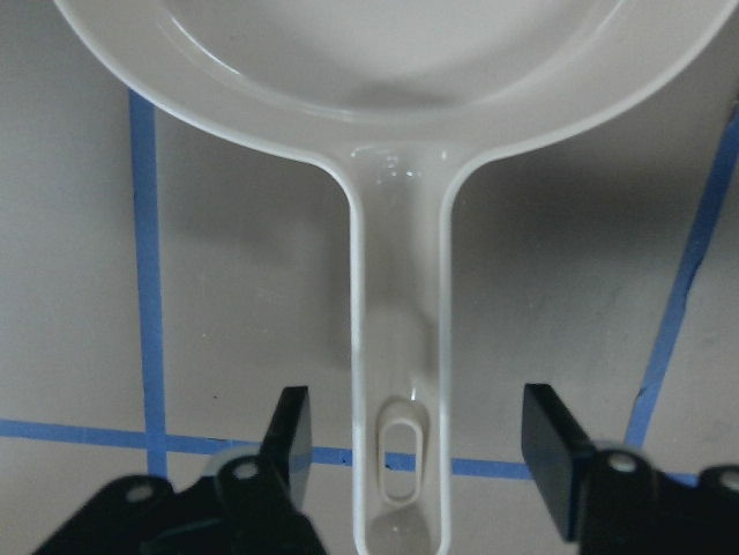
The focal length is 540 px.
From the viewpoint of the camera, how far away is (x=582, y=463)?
11.1 cm

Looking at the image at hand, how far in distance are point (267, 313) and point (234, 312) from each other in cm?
1.4

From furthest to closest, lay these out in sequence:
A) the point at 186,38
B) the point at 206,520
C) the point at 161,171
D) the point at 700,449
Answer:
the point at 700,449, the point at 161,171, the point at 186,38, the point at 206,520

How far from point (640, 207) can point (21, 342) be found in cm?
28.0

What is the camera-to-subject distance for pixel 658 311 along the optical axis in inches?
9.65

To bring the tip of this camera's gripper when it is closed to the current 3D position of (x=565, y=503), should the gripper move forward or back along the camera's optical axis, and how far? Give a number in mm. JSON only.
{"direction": "back", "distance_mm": 43}

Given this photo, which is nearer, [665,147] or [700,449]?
[665,147]

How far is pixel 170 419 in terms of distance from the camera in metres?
0.258

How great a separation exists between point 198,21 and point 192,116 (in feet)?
0.145

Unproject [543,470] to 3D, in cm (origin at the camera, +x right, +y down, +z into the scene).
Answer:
(4.0, 4.8, 13.2)

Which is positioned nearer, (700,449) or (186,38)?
(186,38)

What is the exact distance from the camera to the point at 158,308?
0.240 metres

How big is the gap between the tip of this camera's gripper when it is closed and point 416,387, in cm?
3.5

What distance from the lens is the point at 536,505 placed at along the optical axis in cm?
27.9

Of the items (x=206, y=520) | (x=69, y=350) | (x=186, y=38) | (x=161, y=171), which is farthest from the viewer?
(x=69, y=350)

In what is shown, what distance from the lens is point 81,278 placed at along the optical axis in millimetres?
234

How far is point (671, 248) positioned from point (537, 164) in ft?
0.236

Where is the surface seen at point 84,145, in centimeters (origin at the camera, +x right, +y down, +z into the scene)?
(-11.8, -5.3, 21.6)

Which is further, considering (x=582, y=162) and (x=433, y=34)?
(x=582, y=162)

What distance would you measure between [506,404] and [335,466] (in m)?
0.090

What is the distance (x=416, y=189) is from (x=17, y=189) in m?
0.166

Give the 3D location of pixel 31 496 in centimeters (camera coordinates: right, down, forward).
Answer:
(-17.6, 11.1, 27.1)

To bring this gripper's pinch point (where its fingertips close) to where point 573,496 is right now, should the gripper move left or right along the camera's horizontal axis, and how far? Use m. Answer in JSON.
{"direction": "right", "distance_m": 0.029}

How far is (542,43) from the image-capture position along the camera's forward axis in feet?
0.663

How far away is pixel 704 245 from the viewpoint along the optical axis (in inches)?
9.26

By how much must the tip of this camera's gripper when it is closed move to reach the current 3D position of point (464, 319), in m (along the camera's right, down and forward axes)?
(0.027, -0.019, 0.085)

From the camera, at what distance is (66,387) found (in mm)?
252
